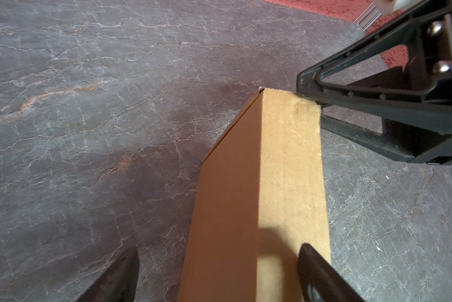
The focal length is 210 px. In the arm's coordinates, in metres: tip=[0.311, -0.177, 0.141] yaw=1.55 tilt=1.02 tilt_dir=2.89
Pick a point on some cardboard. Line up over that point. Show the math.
Cardboard: at (259, 208)
Going straight down, the gripper lands at: (168, 262)
Gap right in the image ≈ 0.022 m
Gap up in the image ≈ 0.020 m
Image right, in the arm's axes = (cos(yaw), sin(yaw)) = (cos(1.55), sin(1.55)) = (0.021, 1.000)
Image up, in the arm's axes = (-sin(yaw), cos(yaw)) = (-1.000, 0.021)
Move = gap right · image right + gap up · image up = 0.022 · (0.021, 1.000) + 0.020 · (-1.000, 0.021) = (-0.020, 0.022) m
Goal = tip + move = (0.311, -0.177) + (-0.020, 0.022) = (0.291, -0.155) m
Length of the move = √((-0.020)² + 0.022²) = 0.030 m
Lined up to begin with (within 0.02 m)? 0.030 ≥ 0.02, so no
